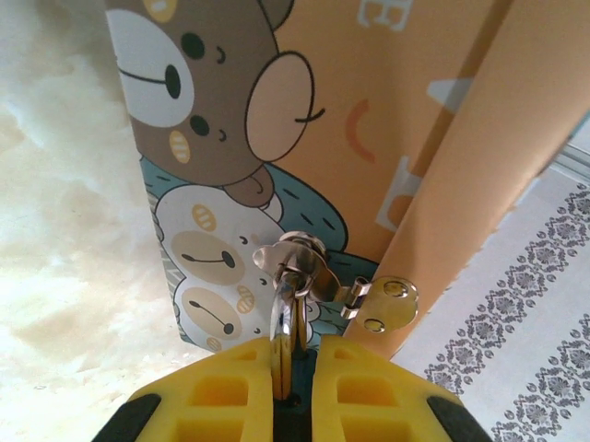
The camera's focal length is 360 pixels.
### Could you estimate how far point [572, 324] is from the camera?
62.0 cm

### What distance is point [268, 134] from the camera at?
6.4 cm

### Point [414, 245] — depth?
6.3 cm

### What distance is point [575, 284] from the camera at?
63.6 cm

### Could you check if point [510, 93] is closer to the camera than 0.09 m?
yes

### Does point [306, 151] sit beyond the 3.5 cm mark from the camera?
yes

